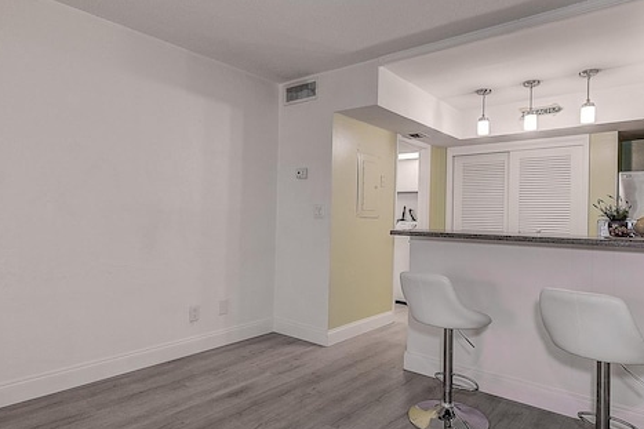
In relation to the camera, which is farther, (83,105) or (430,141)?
(430,141)

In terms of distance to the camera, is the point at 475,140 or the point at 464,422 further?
the point at 475,140

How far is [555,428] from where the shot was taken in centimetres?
234

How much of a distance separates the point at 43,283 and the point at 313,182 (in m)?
2.28

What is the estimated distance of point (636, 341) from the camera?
1732mm

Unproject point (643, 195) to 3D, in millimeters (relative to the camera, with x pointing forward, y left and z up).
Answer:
(4118, -3415, 203)

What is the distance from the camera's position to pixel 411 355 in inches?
129

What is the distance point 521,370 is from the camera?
106 inches

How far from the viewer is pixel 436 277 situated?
2374 millimetres

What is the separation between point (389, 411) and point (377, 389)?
0.35 m

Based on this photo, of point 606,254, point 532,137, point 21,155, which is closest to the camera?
point 606,254

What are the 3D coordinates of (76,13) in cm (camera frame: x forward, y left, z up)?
(305, 171, 141)

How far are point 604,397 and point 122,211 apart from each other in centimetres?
333

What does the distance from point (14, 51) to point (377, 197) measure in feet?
10.5

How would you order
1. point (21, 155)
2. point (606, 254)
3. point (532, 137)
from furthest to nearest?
point (532, 137) > point (21, 155) > point (606, 254)

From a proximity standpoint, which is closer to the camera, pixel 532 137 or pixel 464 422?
pixel 464 422

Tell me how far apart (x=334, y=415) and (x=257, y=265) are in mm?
1981

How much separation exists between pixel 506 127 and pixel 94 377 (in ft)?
15.2

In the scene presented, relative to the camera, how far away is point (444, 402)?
2.49m

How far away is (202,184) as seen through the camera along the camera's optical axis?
3.80m

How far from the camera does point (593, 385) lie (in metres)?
2.39

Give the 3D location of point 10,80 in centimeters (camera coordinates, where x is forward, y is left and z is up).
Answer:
(279, 196, 85)

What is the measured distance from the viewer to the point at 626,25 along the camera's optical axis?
8.90 feet
